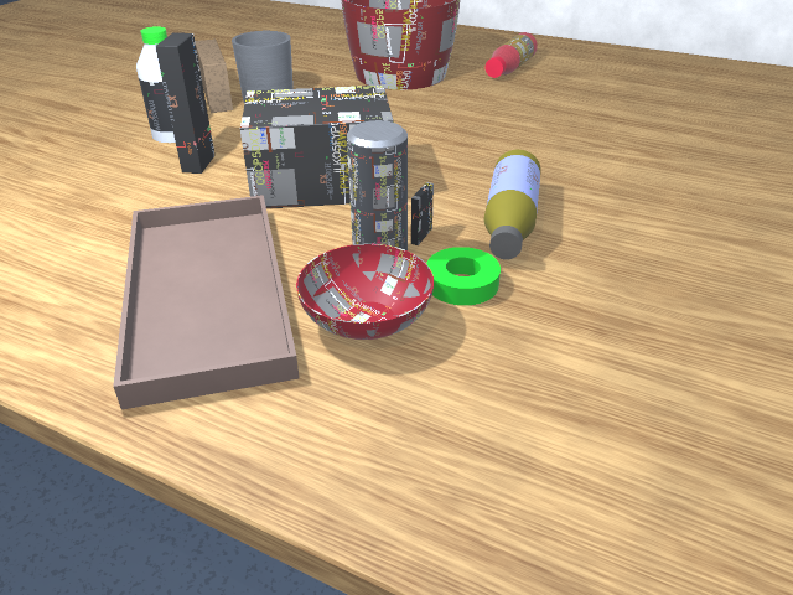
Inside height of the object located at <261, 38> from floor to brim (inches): 3.3 inches
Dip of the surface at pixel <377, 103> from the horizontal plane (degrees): 0°
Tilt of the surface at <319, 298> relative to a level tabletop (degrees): 44°
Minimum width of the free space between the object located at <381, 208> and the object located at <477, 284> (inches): 1.1 inches
